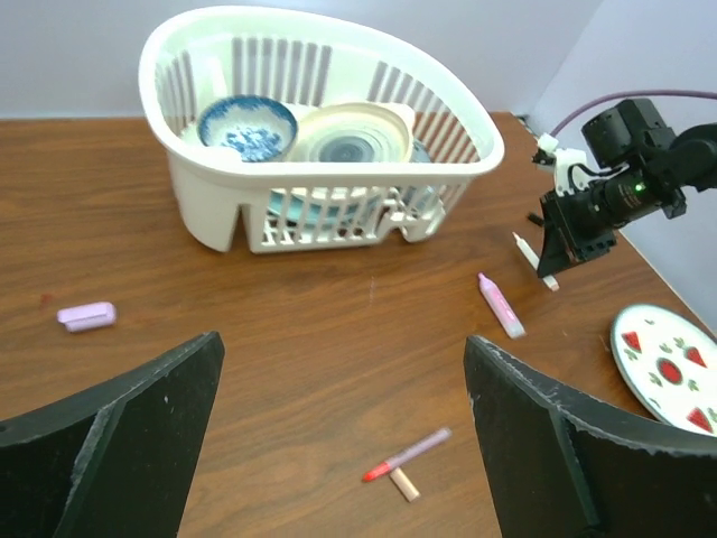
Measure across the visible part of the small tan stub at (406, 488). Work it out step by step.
Real span ≈ 3.3 cm
Edge pixels: (392, 471), (416, 499)
Span in pixels = √((416 − 392)² + (499 − 471)²) = 37 px
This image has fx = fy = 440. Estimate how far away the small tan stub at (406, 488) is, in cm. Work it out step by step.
Depth = focal length × real span ÷ span in pixels = 440 × 3.3 ÷ 37 = 39.2 cm
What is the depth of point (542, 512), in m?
0.085
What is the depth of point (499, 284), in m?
0.619
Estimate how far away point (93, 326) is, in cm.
42.0
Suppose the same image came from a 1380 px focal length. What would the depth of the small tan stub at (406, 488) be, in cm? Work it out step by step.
Depth = focal length × real span ÷ span in pixels = 1380 × 3.3 ÷ 37 = 123.1 cm
